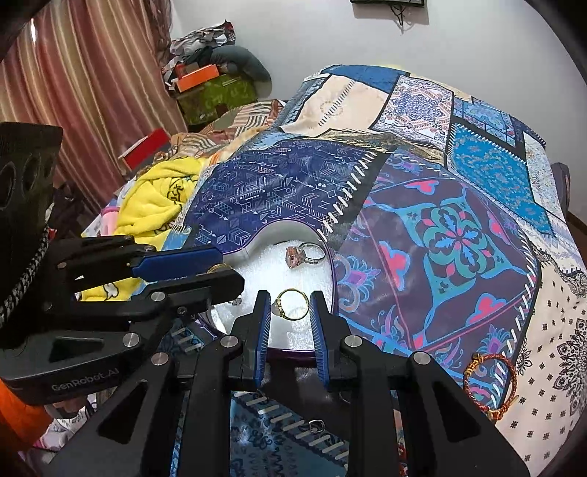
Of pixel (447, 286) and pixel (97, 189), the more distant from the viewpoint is pixel (97, 189).
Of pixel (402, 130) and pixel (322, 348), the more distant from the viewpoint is pixel (402, 130).
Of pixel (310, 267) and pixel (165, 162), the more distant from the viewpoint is pixel (165, 162).
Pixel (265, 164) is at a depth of 25.4 centimeters.
